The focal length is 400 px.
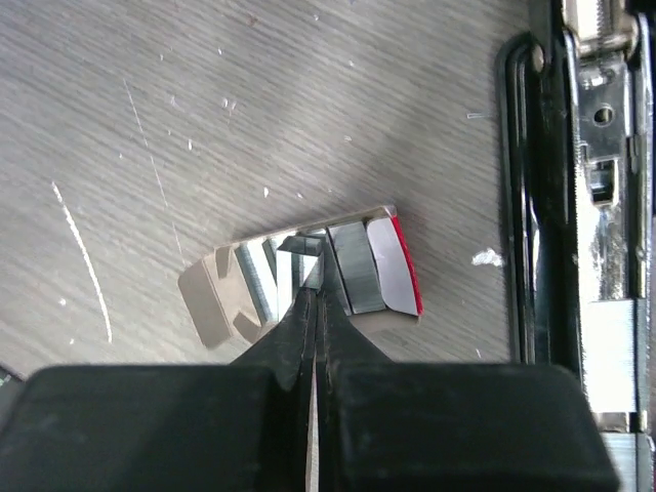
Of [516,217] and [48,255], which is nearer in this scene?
[516,217]

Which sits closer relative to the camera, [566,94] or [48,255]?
[566,94]

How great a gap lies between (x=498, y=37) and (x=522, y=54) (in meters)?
0.012

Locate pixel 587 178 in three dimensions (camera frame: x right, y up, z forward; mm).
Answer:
(64, 17, 97)

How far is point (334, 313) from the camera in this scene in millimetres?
118

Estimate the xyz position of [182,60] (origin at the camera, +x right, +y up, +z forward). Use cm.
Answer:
(-5.0, 6.8, 14.3)

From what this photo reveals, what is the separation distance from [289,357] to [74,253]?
0.496 ft

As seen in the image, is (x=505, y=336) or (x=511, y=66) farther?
(x=505, y=336)

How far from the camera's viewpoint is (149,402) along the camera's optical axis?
0.106 feet

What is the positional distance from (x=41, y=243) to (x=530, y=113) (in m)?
0.210

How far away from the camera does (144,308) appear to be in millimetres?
186

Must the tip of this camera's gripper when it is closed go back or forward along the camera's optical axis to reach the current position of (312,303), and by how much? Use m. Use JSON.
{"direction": "back", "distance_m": 0.022}

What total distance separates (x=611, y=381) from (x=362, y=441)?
0.113 meters

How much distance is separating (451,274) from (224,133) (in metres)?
0.097

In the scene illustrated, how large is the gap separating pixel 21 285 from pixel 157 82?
0.441 ft

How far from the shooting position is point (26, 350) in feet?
0.720

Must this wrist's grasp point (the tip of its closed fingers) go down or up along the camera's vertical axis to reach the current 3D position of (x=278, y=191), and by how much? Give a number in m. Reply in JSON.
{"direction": "up", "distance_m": 0.040}

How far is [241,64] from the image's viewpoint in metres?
0.138

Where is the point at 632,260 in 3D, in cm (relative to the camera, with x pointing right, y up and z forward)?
(7.8, -0.3, 10.0)

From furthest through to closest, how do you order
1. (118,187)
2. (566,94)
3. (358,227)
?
(118,187), (358,227), (566,94)

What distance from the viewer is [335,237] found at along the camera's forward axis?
0.488 feet

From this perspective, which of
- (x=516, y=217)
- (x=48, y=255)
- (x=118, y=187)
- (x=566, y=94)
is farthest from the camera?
(x=48, y=255)

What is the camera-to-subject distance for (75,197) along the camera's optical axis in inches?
6.92

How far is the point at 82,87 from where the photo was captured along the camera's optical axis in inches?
6.19

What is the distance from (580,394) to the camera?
0.033m

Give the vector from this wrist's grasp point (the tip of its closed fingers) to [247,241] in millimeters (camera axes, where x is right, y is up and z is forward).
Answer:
(-28, 21, 11)

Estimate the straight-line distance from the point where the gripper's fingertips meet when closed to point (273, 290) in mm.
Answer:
23
